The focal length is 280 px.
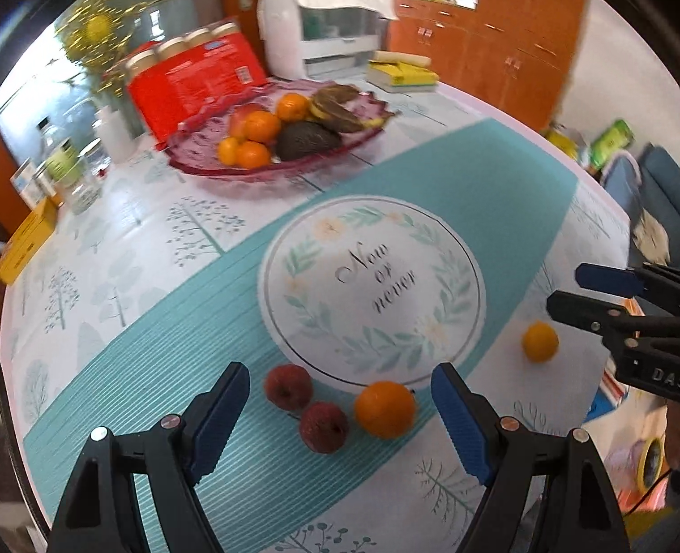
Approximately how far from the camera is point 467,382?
0.614 feet

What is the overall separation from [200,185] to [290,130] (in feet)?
0.459

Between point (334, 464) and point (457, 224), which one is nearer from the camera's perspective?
point (334, 464)

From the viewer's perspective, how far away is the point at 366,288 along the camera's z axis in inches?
9.13

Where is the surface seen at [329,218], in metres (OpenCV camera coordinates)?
(-0.011, -0.059, 0.277)

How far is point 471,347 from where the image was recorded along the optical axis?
0.666ft

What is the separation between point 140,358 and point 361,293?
0.686 feet

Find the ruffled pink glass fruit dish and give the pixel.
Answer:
[365, 139]

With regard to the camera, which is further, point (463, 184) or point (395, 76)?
point (395, 76)

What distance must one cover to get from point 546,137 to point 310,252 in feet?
5.918

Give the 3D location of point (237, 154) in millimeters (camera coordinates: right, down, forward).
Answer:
(-118, -143, 283)

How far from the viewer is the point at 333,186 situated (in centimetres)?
30.4

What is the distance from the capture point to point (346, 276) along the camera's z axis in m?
0.238

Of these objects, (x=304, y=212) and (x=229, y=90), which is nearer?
(x=304, y=212)

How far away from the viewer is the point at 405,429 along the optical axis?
0.146 m

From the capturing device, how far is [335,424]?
0.494 feet

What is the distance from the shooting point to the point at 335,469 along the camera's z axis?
0.155 metres

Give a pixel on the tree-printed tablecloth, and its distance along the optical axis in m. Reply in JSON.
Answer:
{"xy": [128, 242], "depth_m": 0.268}

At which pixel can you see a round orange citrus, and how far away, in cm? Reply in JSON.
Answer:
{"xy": [386, 409], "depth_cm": 14.7}

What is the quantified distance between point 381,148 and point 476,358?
294mm
